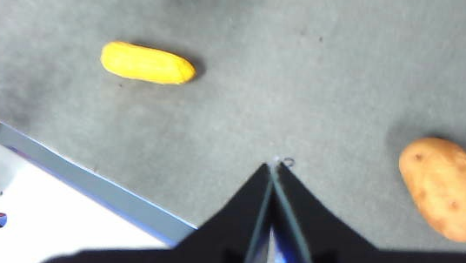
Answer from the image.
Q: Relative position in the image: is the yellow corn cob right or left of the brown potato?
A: Left
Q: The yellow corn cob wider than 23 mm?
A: Yes
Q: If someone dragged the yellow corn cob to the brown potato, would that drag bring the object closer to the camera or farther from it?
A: Closer
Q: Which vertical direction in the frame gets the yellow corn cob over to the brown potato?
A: Down
